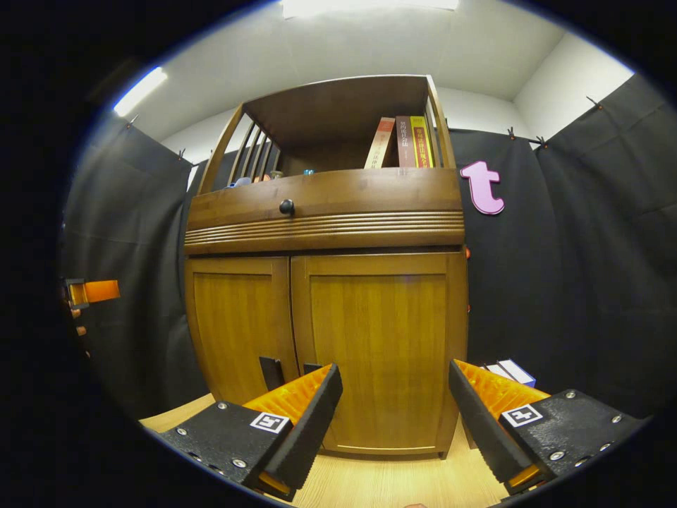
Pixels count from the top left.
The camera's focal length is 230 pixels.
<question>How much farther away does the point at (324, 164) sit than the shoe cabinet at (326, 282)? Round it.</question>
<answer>about 47cm</answer>
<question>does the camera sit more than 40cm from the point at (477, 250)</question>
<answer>yes</answer>
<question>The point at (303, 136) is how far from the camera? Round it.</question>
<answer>about 80cm</answer>
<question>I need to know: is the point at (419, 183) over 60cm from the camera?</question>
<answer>no</answer>
